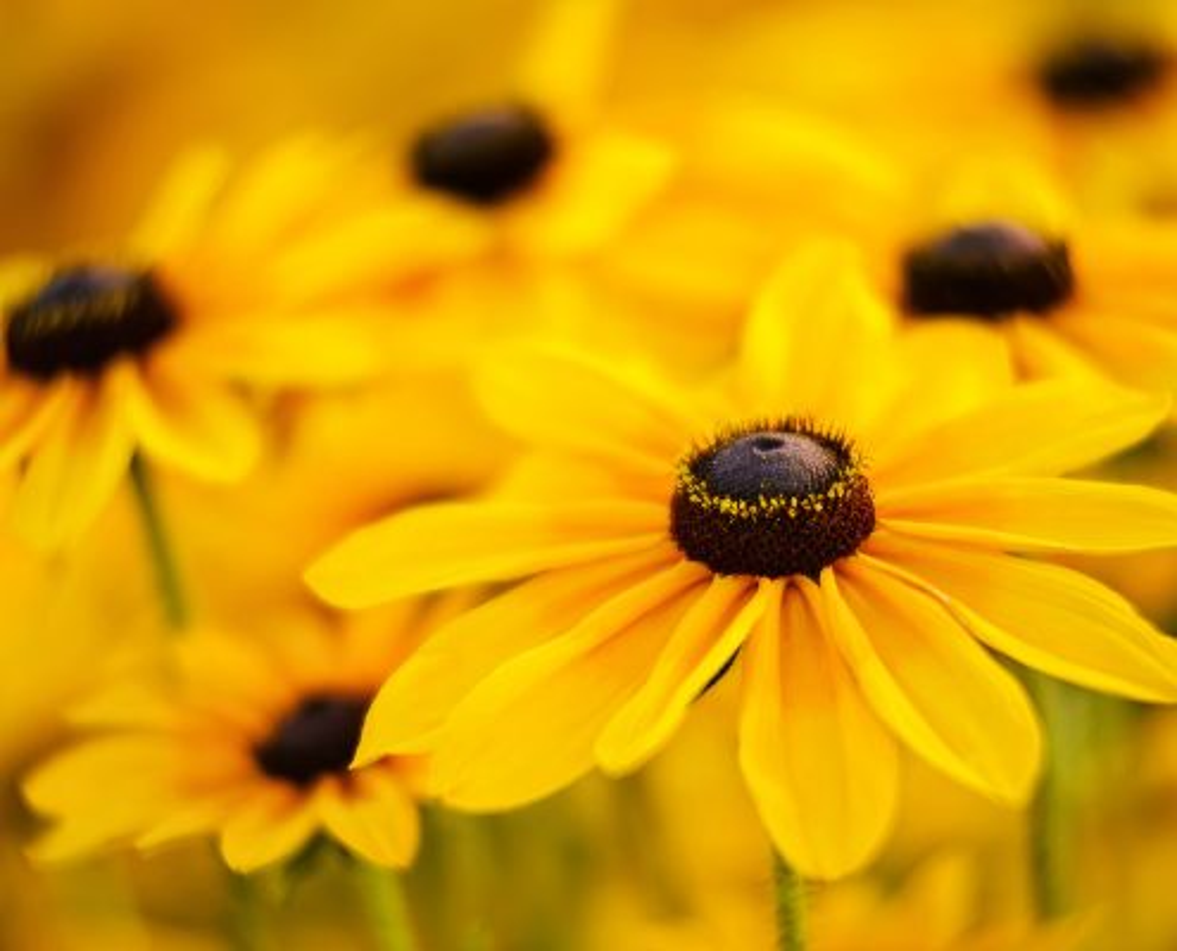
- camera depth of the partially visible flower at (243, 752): 34 cm
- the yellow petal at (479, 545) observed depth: 31 cm
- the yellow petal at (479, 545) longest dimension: 4 cm
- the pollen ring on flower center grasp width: 2 cm
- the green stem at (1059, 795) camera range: 34 cm
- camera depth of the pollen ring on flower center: 31 cm
